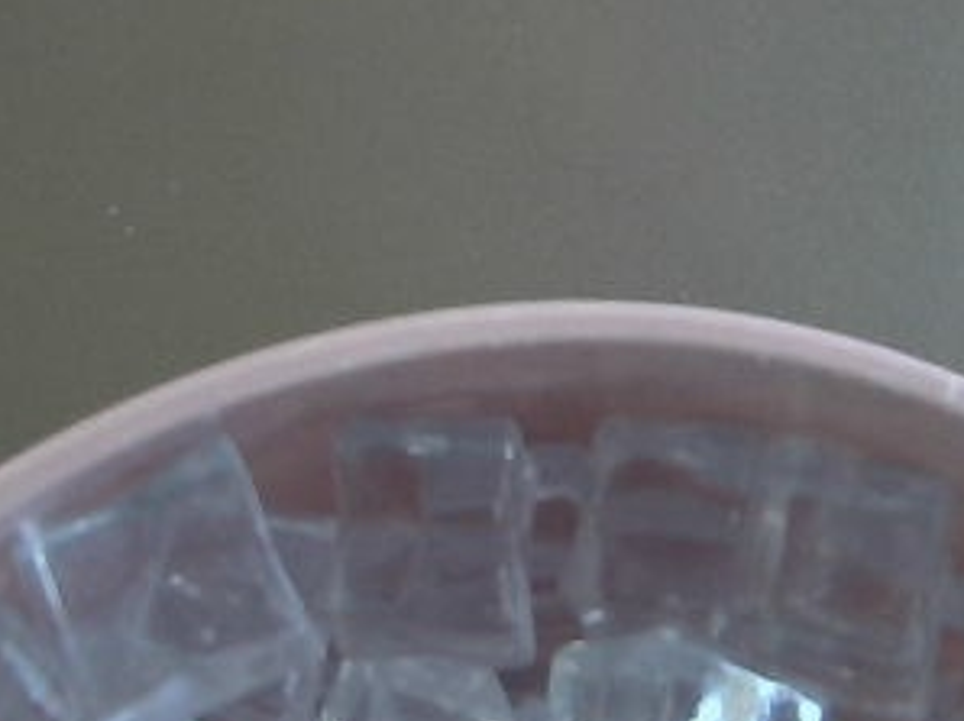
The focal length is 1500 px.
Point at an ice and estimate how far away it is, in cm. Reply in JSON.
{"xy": [173, 609], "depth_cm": 15.2}
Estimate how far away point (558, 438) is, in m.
0.172
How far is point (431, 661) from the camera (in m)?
0.166
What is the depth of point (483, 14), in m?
0.242
